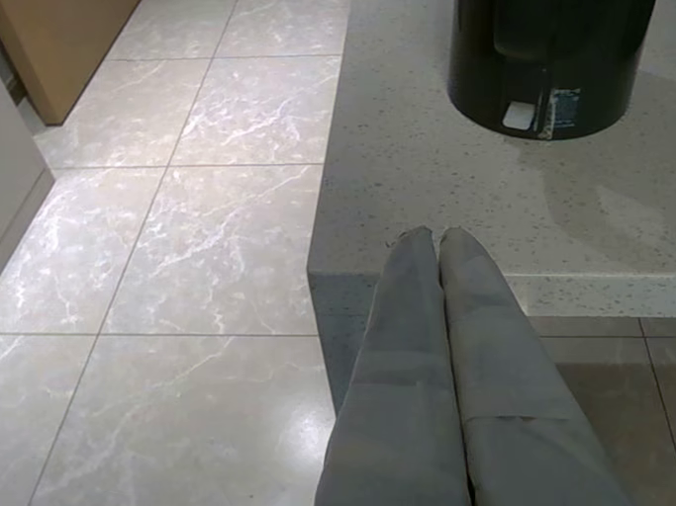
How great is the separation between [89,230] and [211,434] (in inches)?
30.32

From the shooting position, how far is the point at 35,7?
6.738ft

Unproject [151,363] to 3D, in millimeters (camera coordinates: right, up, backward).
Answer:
(-402, -241, -1418)

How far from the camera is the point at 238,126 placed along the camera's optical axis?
6.845ft

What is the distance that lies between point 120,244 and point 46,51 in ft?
2.634

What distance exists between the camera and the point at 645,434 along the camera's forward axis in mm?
1196

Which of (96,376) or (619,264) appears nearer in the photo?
(619,264)

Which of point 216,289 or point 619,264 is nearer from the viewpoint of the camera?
point 619,264

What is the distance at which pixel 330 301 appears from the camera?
0.386m

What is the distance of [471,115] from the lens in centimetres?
46.7

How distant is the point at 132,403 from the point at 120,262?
450 millimetres

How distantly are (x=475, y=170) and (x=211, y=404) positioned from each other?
1.029 m

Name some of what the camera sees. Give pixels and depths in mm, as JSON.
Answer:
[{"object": "kettle", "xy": [558, 30], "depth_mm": 379}]

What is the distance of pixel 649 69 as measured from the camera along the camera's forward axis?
504 millimetres

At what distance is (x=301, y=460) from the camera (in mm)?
1210

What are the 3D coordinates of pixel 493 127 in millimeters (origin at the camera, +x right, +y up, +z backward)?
(111, 89, -457)

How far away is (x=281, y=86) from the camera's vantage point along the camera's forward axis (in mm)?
2235

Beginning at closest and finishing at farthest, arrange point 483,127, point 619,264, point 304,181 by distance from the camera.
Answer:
point 619,264, point 483,127, point 304,181
